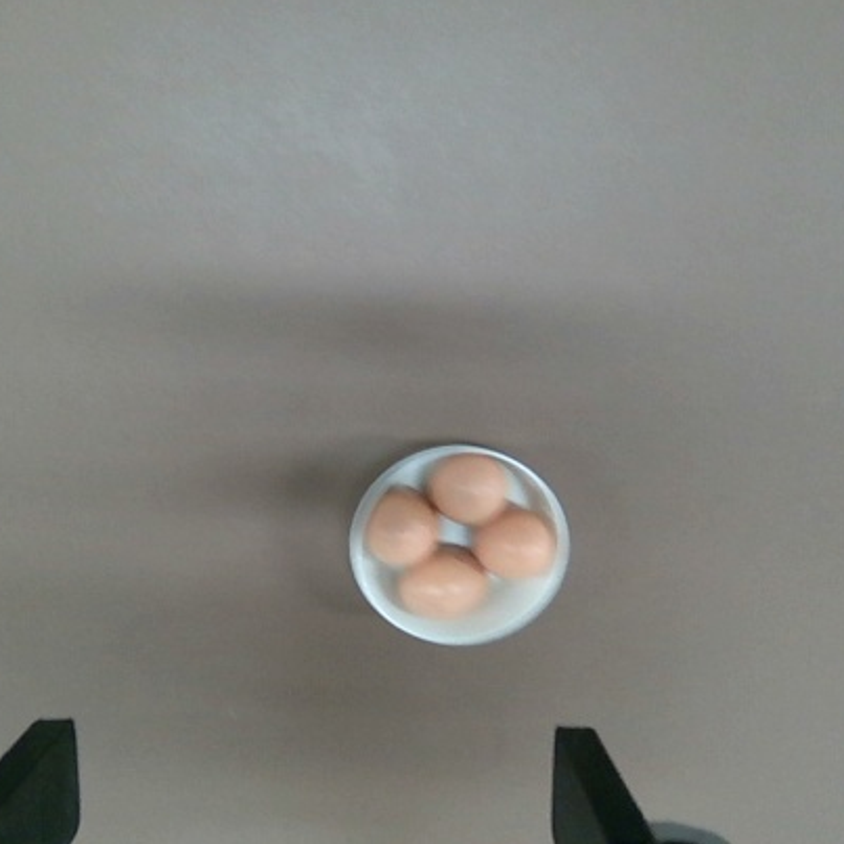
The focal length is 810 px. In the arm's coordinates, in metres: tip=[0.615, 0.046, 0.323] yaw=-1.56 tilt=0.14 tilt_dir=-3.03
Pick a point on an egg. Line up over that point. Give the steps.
Egg: at (470, 484)
Spot straight below the gripper: (343, 409)
Error right in the image ≈ 0.069 m
Error up in the image ≈ -0.033 m
Image right, in the arm's axes = (cos(yaw), sin(yaw)) = (cos(-1.56), sin(-1.56)) = (0.011, -1.000)
Image up, in the arm's axes = (-sin(yaw), cos(yaw)) = (1.000, 0.011)
Move = error right × image right + error up × image up = 0.069 × (0.011, -1.000) + (-0.033) × (1.000, 0.011) = (-0.032, -0.069) m
New position = tip + move = (0.615, 0.046) + (-0.032, -0.069) = (0.583, -0.023) m
Length of the move = √((-0.032)² + (-0.069)²) = 0.076 m
Already lined up (within 0.02 m)? 0.076 ≥ 0.02, so no
